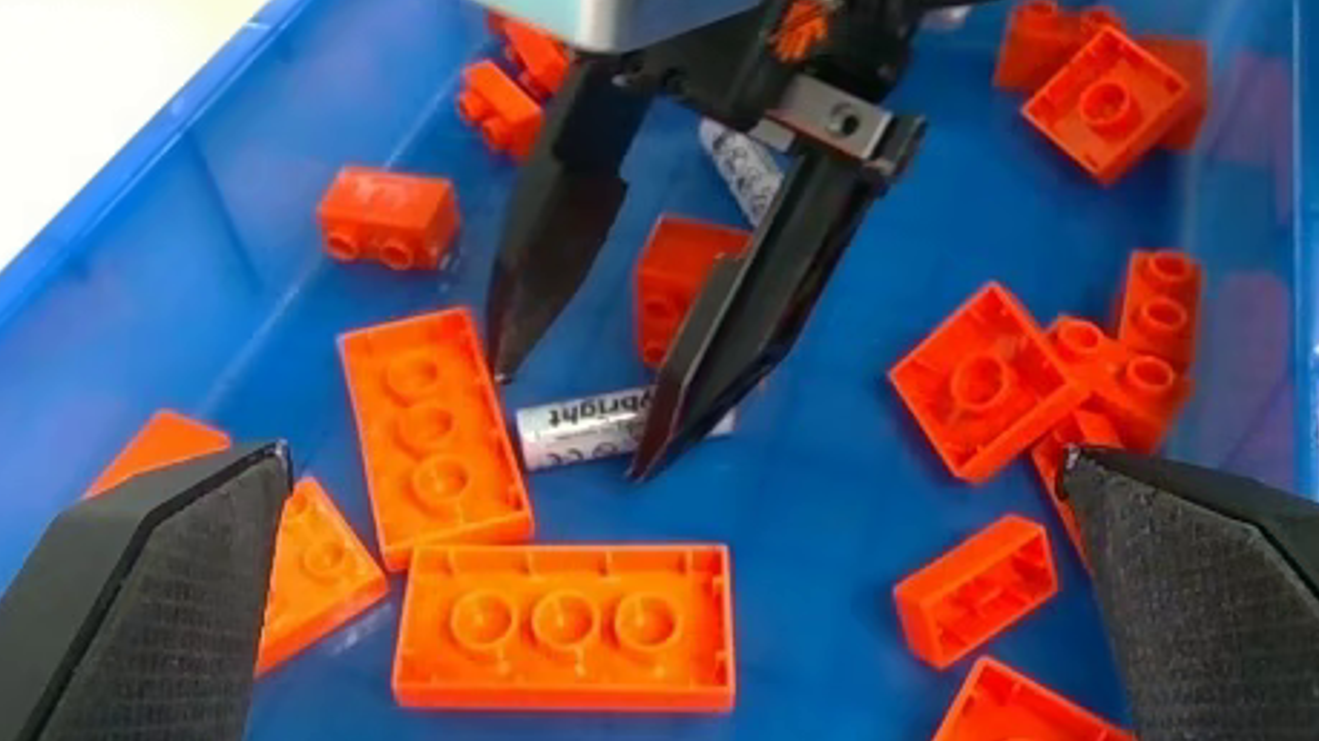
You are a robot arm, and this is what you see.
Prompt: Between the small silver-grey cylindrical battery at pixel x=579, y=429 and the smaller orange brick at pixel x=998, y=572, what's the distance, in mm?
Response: roughly 86 mm

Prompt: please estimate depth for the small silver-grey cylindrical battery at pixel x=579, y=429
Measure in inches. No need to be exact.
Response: roughly 9 in

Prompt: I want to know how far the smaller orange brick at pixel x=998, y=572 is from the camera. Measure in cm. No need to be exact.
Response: roughly 21 cm

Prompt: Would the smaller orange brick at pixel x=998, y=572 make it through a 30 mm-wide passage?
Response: yes

